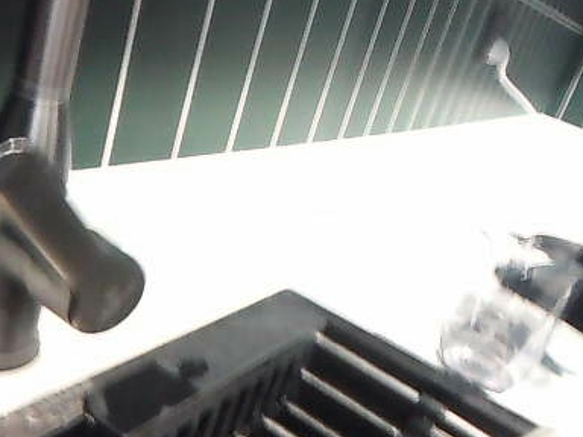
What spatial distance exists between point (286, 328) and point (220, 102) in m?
0.21

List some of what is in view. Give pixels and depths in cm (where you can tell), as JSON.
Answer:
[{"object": "faucet", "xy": [31, 249]}, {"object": "pale hook-like fitting", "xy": [500, 55], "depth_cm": 115.8}, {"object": "mug", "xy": [498, 331], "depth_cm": 48.7}]

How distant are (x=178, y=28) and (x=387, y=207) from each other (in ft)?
1.40

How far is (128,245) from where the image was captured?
1.751 ft

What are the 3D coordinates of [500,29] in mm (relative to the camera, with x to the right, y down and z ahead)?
(352, -318, 1184)

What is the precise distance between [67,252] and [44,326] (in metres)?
0.15

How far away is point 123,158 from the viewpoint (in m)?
0.51

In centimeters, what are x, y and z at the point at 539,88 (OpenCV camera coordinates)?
(60.5, -31.5, 169.9)

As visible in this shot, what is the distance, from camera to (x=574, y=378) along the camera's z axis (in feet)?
1.84

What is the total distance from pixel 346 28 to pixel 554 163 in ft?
3.10

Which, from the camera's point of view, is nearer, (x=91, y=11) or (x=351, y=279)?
(x=91, y=11)

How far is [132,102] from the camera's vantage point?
0.49 m

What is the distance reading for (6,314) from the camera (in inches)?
13.14

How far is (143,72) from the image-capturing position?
486mm

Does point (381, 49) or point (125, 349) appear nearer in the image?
point (125, 349)

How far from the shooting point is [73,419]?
323 mm

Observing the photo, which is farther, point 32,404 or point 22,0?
point 22,0

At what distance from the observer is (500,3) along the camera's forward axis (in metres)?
1.12
